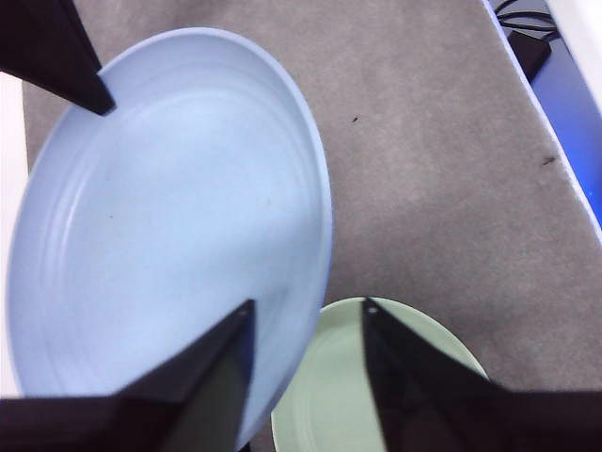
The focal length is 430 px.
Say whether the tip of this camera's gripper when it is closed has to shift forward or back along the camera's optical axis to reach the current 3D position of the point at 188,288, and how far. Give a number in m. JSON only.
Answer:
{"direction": "forward", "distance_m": 0.039}

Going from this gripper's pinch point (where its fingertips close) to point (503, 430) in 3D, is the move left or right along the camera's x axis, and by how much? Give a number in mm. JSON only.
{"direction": "right", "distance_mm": 25}

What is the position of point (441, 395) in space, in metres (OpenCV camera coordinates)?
(0.024, 0.030, 0.077)

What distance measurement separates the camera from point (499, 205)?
12.02 inches

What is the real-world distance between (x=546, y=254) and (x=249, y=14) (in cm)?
38.4

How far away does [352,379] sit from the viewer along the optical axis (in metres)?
0.356

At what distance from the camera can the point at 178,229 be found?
0.595 feet

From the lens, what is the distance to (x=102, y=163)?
0.200 meters

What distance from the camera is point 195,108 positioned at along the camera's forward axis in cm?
17.6

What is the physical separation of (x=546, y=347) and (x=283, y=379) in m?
0.234

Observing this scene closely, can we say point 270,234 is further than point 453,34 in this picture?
No

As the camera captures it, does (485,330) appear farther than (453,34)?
No

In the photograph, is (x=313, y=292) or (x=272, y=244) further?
(x=272, y=244)

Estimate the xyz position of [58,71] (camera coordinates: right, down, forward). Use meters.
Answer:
(-0.091, -0.057, 0.156)

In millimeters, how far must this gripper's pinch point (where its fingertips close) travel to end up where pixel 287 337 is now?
11

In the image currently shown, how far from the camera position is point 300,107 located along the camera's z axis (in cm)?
13.3

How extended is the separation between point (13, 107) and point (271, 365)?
939mm

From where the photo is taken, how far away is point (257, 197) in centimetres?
15.8

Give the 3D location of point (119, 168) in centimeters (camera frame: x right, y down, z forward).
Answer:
(-8.7, -2.7, 19.7)

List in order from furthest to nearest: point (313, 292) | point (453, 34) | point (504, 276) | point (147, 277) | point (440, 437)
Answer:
point (453, 34) → point (504, 276) → point (147, 277) → point (313, 292) → point (440, 437)

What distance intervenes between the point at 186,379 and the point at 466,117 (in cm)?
30.1

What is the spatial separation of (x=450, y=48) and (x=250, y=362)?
12.04 inches

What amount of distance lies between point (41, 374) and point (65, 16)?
148 mm

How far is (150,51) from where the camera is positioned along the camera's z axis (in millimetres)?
167

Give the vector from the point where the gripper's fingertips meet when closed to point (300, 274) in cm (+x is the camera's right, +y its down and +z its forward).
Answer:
(-0.2, -1.2, 0.2)

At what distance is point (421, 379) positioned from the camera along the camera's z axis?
0.273 feet

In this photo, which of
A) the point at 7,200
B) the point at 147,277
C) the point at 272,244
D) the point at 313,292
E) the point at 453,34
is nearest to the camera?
the point at 313,292
